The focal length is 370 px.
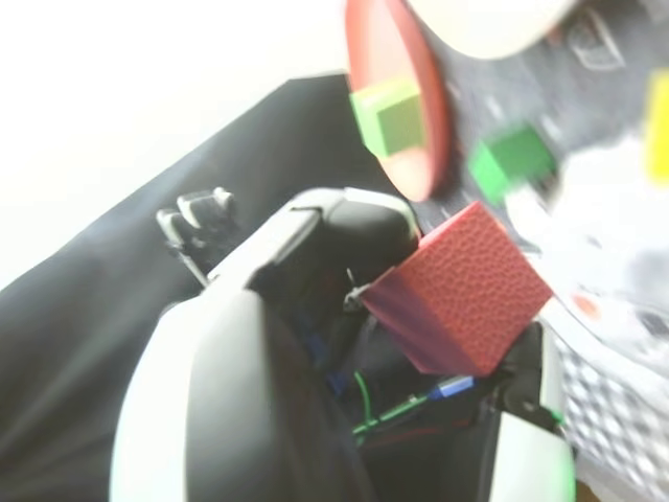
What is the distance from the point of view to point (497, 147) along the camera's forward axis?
8.97 inches
